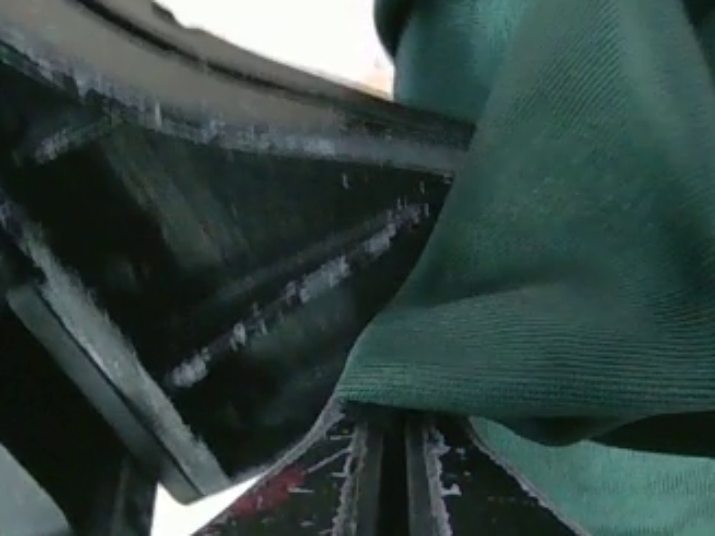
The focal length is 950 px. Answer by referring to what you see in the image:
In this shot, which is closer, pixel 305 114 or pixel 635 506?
pixel 305 114

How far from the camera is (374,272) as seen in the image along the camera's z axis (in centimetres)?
14.6

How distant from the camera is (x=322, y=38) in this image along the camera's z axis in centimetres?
21.7

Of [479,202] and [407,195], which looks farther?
[407,195]

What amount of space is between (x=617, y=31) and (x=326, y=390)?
0.073m

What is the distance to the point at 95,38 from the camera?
125 millimetres

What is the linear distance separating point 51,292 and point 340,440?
0.049 metres

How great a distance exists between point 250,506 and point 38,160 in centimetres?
6.1

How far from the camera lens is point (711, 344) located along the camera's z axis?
103 mm

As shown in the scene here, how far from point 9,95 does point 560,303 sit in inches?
2.92

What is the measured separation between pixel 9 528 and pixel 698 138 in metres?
0.104

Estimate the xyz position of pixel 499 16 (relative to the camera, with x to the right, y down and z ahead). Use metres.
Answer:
(0.025, -0.043, 0.160)

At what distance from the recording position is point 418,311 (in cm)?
12.4

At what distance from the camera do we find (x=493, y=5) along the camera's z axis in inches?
6.29

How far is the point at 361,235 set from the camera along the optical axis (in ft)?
0.473

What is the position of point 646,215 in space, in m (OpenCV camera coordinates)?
(0.034, -0.006, 0.107)

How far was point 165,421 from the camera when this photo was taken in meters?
0.143

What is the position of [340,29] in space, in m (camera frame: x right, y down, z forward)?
(-0.003, -0.053, 0.211)

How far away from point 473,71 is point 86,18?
0.227 ft

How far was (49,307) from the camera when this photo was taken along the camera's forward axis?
0.131m
